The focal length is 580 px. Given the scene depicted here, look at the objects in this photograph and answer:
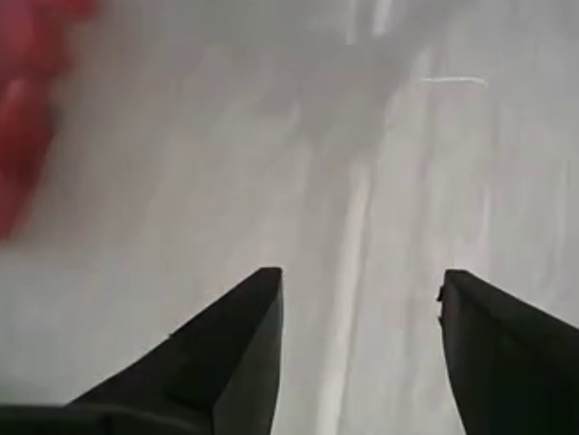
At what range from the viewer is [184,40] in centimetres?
36.3

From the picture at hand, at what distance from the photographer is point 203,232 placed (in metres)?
0.301

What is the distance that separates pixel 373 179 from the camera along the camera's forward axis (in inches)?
10.89

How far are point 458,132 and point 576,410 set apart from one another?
0.222m

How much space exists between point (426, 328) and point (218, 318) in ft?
0.571

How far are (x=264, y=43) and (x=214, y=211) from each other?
0.107 m

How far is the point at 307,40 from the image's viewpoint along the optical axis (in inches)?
12.79

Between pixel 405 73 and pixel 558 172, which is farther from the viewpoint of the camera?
pixel 405 73

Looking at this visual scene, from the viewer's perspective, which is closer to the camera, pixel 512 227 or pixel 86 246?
pixel 512 227

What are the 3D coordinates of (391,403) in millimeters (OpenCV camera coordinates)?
(41, 75, 235)

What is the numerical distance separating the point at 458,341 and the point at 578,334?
0.069 ft

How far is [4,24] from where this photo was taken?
0.338 m

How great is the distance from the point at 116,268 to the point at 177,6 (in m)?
0.180

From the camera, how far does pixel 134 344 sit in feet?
0.952

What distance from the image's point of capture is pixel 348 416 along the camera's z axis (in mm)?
240

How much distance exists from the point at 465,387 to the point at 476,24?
241mm

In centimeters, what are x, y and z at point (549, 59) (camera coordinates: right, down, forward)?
(12.2, -7.4, 26.6)

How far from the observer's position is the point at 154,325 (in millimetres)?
291

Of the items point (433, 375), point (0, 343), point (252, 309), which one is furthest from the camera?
point (0, 343)

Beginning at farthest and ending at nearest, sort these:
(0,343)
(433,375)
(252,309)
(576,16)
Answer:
(0,343)
(576,16)
(433,375)
(252,309)

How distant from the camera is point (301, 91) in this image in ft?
1.024

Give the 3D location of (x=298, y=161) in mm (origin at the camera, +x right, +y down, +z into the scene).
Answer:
(5, -29, 296)
